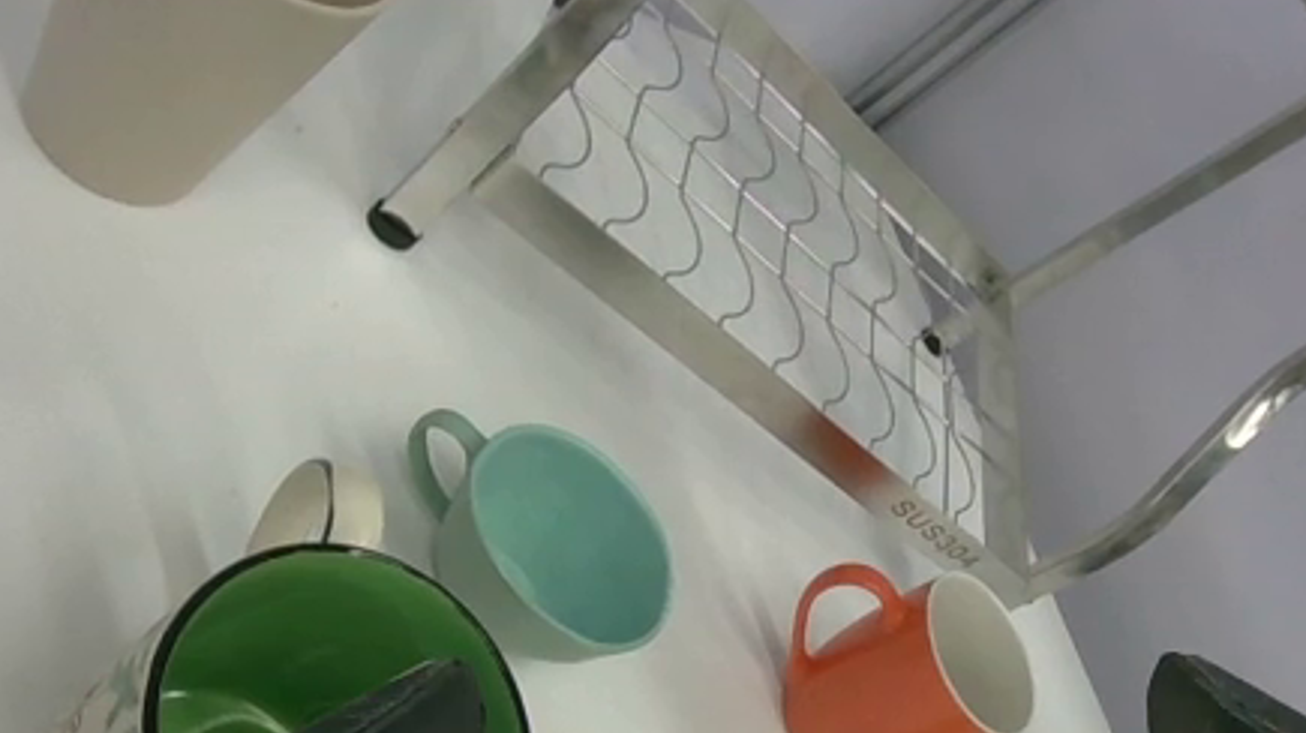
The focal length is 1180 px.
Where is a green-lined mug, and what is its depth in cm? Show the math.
Position in the image: (550, 542)
Edges: (520, 426), (576, 660)
Size in the image = √((576 - 520)² + (660 - 426)²) = 241 px
Physical size ≈ 9.1 cm
Distance from the camera = focal length × physical size / size in the image = 1180 × 9.1 / 241 = 44.6 cm
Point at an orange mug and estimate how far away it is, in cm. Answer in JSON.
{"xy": [923, 683], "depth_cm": 51.2}
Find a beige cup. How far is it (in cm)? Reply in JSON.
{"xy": [157, 7], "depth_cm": 35.0}
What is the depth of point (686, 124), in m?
0.646
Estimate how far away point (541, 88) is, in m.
0.457
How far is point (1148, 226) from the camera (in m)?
0.777
